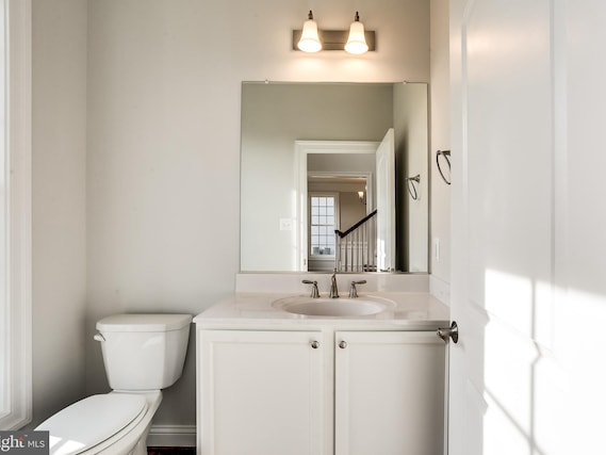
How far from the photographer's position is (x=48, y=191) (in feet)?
5.57

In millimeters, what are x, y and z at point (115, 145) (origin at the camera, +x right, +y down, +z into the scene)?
(-963, -422, 1949)

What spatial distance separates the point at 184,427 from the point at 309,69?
1.95 meters

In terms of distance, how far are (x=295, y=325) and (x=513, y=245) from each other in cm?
88

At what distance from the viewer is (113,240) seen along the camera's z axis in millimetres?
1954

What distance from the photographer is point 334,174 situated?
6.40 ft

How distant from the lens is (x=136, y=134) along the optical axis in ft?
6.39

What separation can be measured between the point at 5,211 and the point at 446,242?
1800 millimetres

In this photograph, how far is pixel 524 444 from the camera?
65 cm

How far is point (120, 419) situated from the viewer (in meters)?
1.36

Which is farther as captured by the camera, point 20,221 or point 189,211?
point 189,211

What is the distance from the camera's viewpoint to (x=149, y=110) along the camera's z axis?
194 cm

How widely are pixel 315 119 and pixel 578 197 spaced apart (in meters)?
1.56

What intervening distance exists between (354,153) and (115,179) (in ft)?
4.07

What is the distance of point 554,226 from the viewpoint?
57 cm

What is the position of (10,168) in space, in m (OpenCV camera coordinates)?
(-1.13, -0.23, 1.48)

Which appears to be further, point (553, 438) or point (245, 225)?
point (245, 225)

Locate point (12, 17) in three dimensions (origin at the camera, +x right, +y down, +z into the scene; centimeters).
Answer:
(-113, -82, 149)

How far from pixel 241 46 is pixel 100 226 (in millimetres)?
1179

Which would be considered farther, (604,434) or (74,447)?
(74,447)

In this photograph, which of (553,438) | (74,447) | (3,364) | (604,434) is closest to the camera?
(604,434)

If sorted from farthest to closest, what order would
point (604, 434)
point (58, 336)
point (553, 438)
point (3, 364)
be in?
point (58, 336)
point (3, 364)
point (553, 438)
point (604, 434)

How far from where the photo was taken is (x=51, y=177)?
1.72 metres
